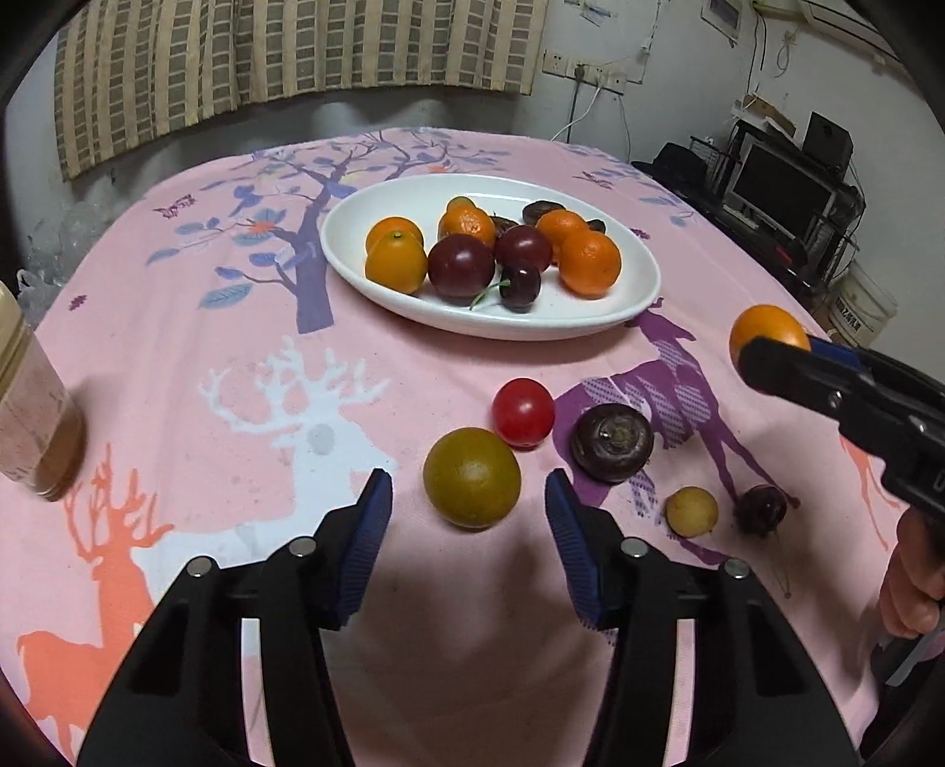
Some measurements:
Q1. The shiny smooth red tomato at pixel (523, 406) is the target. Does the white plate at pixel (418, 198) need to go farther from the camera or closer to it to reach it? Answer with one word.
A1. closer

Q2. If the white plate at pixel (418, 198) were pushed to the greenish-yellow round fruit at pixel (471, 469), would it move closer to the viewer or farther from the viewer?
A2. closer

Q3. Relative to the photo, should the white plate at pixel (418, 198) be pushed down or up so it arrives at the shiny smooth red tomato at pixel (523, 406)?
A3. down

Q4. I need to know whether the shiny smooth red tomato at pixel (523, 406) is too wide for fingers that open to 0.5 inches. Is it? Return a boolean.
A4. true

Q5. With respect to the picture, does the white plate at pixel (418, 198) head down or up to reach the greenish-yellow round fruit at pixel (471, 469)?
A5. down

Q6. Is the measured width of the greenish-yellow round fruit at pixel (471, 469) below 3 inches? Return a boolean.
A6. true

